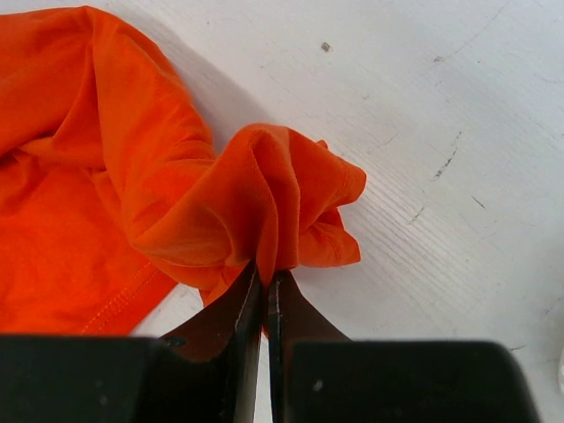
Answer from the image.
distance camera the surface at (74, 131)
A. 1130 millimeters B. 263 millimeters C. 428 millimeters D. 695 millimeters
B
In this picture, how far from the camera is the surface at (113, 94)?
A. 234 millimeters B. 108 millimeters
A
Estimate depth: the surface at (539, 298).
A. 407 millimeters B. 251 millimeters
B
